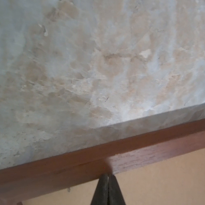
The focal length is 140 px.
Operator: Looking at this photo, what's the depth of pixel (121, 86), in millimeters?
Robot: Maybe 95 mm.
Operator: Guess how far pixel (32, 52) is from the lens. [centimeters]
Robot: About 8 cm from the camera.
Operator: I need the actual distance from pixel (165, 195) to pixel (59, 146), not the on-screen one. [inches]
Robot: The distance is about 4 in.
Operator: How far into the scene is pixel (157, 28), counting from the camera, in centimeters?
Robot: It's roughly 9 cm from the lens.
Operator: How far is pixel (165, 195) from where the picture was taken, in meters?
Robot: 0.13 m or so.
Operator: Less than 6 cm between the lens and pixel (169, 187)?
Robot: Nope.
